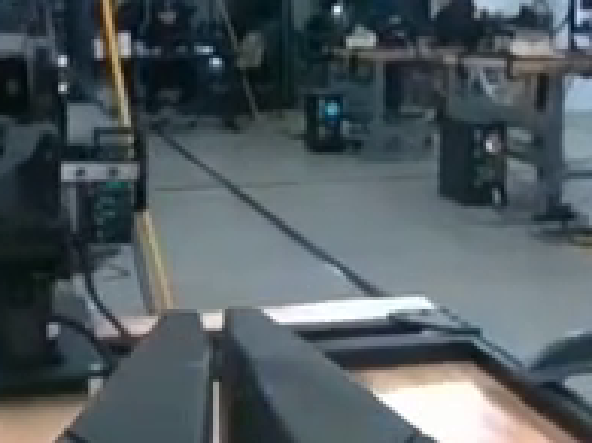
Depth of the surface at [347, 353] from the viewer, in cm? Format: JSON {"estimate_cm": 82.7}
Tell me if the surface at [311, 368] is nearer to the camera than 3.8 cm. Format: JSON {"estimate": false}
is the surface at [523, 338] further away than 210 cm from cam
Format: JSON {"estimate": true}
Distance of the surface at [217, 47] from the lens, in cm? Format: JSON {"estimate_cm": 695.3}
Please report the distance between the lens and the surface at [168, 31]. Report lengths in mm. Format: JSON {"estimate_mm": 6882}
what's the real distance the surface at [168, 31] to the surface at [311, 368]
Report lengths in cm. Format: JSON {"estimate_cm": 698.6}
